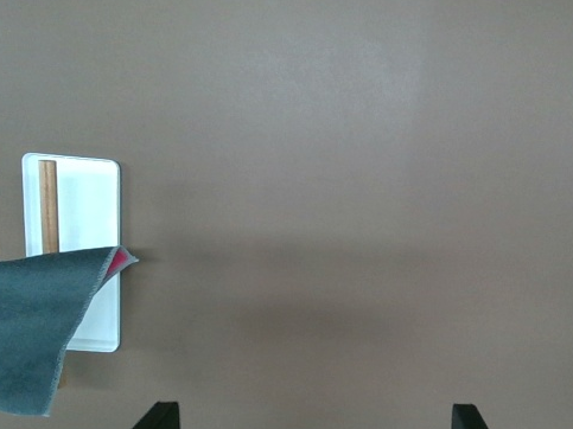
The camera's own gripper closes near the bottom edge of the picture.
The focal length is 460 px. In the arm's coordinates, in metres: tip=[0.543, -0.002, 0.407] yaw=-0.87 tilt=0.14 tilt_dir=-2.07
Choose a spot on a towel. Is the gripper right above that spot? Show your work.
Towel: pixel (26, 305)
Going straight down, the gripper lands at: (321, 216)
Error right in the image ≈ -0.280 m
Error up in the image ≈ -0.054 m
Image right, in the arm's axes = (cos(yaw), sin(yaw)) = (cos(-0.87), sin(-0.87)) = (0.645, -0.764)
Image up, in the arm's axes = (-sin(yaw), cos(yaw)) = (0.764, 0.645)
Move = error right · image right + error up · image up = -0.280 · (0.645, -0.764) + (-0.054) · (0.764, 0.645) = (-0.222, 0.179) m
Goal = tip + move = (0.543, -0.002) + (-0.222, 0.179) = (0.321, 0.177) m
Length of the move = √((-0.222)² + 0.179²) = 0.285 m
Lined up (within 0.02 m)? 0.285 ≥ 0.02, so no
